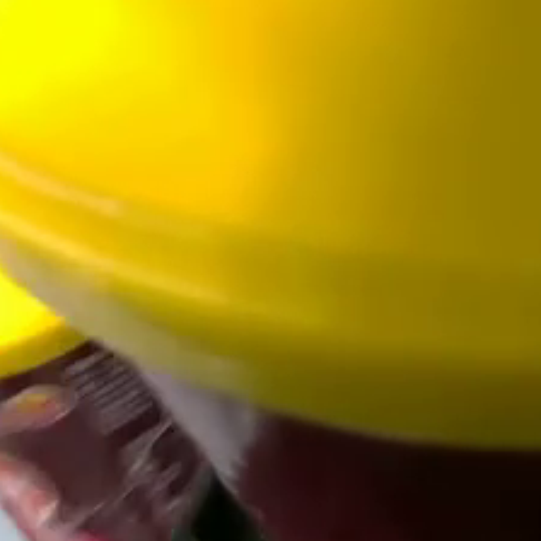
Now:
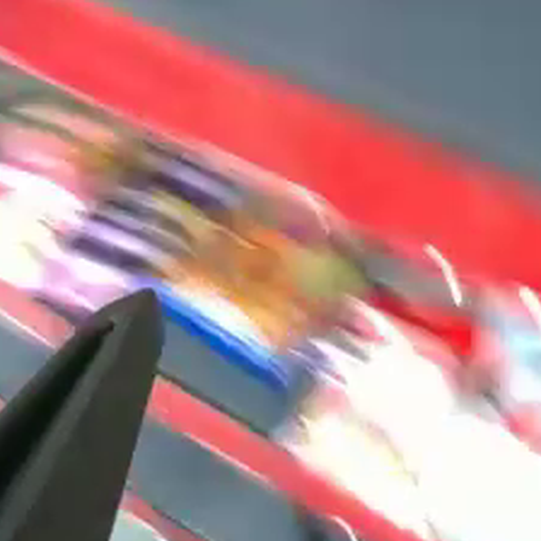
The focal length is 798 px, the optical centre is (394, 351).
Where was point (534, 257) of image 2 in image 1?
out of view
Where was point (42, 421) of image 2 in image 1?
on the gripper
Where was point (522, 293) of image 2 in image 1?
out of view
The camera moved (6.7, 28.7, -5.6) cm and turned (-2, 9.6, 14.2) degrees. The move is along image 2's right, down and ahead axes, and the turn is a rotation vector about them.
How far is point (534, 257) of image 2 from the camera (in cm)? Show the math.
Match in image 1: out of view, so can't triangulate
Estimated depth ≈ 26.4 cm
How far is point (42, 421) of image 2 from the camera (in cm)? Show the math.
Match in image 1: it moves with the camera, so can't triangulate
Estimated depth ≈ 9.5 cm
